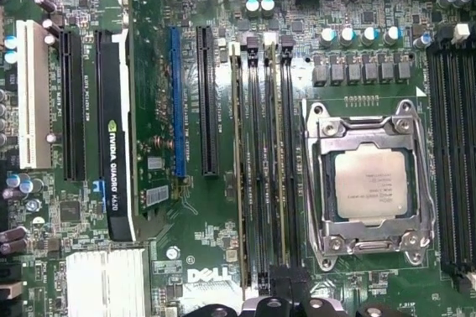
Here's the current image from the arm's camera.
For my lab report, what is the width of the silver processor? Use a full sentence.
The physical width of the silver processor comes out to 4.3 centimeters.
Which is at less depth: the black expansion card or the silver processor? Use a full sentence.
Of the black expansion card and the silver processor, the one in front from the camera's view is the black expansion card.
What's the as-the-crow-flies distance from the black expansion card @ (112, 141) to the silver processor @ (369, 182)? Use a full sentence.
Measured in 3D, the distance from the black expansion card to the silver processor is 14.1 centimeters.
